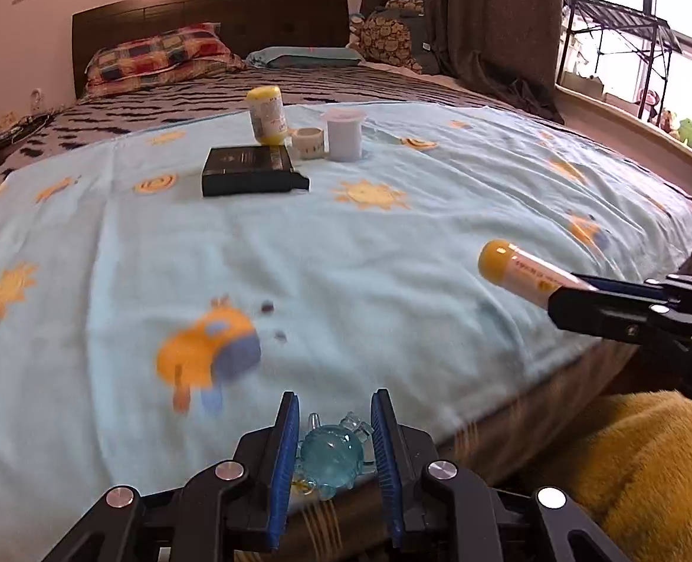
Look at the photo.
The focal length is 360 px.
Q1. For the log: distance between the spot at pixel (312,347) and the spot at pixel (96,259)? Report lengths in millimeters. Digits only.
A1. 155

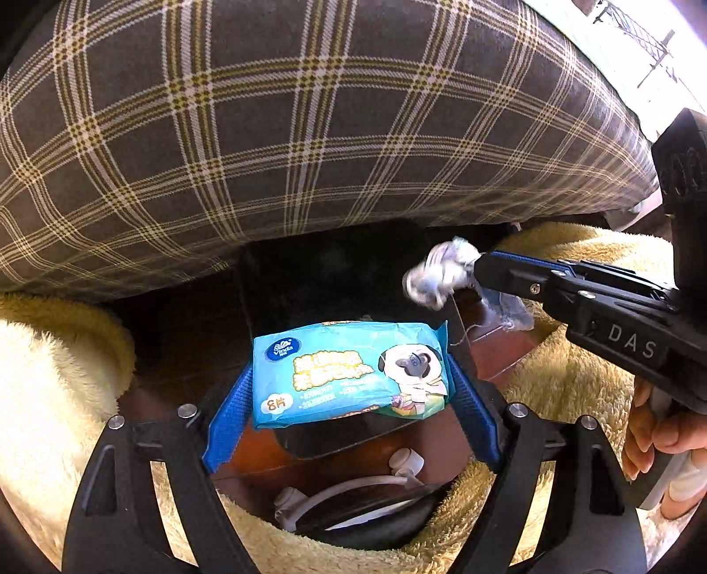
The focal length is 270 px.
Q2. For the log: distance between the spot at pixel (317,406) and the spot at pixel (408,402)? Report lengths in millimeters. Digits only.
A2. 29

